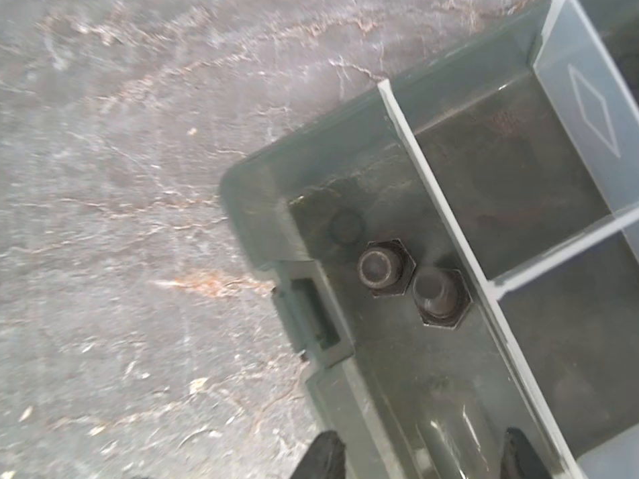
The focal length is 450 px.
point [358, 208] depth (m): 0.198
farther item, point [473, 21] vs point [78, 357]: point [78, 357]
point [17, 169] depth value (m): 0.247
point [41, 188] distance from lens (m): 0.243
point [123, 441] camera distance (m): 0.221
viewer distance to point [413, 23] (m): 0.200
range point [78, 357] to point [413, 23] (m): 0.204
